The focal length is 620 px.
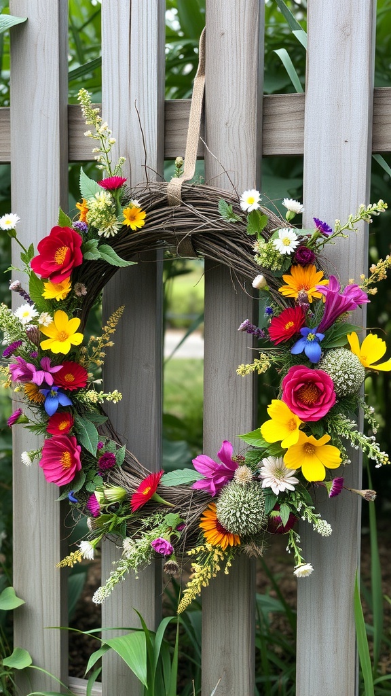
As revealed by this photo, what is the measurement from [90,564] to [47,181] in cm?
155

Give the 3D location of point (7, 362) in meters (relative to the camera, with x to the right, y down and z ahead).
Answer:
(-0.38, 0.03, 1.24)

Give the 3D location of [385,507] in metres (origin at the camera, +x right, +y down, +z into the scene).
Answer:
(0.84, 0.71, 2.76)

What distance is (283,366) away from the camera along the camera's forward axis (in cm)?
109

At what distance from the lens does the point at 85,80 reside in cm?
169

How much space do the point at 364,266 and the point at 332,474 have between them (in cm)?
39

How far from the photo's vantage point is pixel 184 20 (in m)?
1.67

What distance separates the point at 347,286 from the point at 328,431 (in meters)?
0.25

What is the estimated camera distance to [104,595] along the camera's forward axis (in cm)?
108

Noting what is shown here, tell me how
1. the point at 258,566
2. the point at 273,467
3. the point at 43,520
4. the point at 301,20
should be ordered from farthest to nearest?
the point at 258,566 > the point at 301,20 > the point at 43,520 > the point at 273,467

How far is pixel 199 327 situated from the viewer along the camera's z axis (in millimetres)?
9258

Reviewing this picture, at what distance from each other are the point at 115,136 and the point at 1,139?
0.32 metres

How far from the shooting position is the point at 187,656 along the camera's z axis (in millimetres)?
1579

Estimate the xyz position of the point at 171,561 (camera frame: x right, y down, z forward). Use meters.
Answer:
(-0.04, 0.37, 1.09)

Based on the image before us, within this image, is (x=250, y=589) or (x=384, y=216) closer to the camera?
(x=250, y=589)

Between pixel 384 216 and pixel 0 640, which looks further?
pixel 384 216

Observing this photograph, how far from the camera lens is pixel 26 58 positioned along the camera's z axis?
1.33 m

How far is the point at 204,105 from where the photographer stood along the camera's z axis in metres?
1.23

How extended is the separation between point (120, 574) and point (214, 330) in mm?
487

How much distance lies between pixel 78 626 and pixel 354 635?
107cm

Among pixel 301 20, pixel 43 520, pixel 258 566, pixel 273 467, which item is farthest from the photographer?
pixel 258 566

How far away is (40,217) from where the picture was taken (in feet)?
4.45
